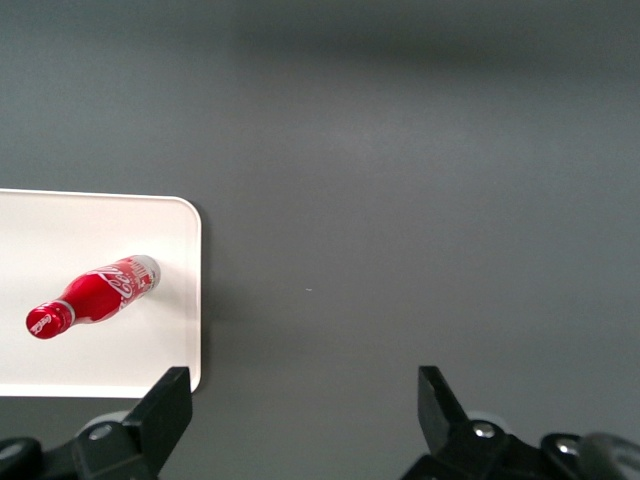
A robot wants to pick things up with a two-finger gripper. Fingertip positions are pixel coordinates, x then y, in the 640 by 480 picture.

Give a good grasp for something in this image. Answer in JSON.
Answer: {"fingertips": [[60, 351], [70, 272]]}

